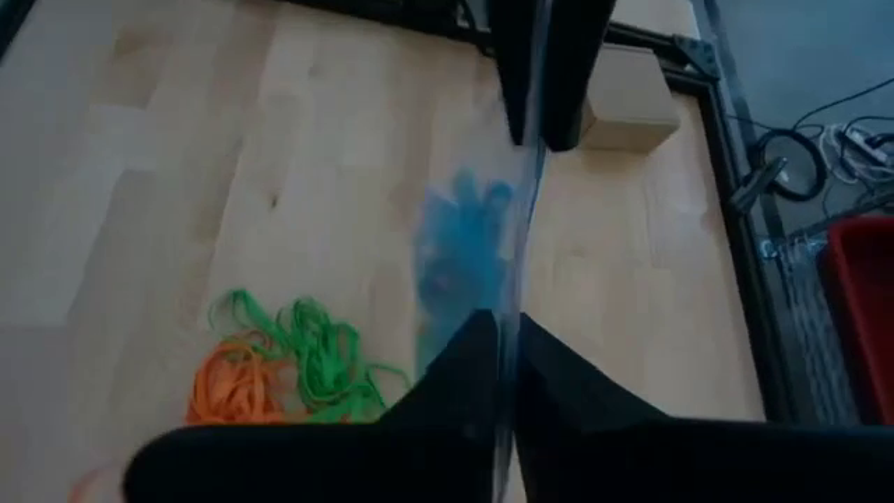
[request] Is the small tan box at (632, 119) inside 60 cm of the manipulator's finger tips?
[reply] yes
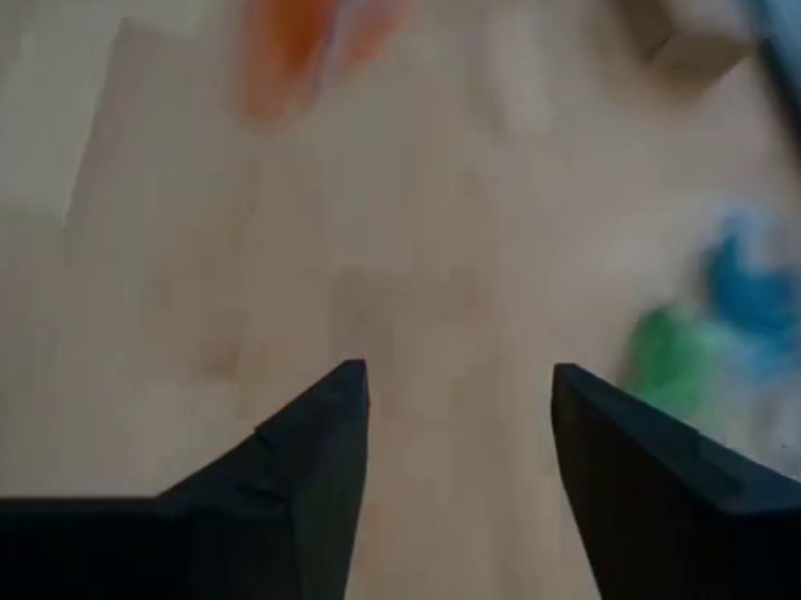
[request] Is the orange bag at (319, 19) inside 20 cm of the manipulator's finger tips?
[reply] no
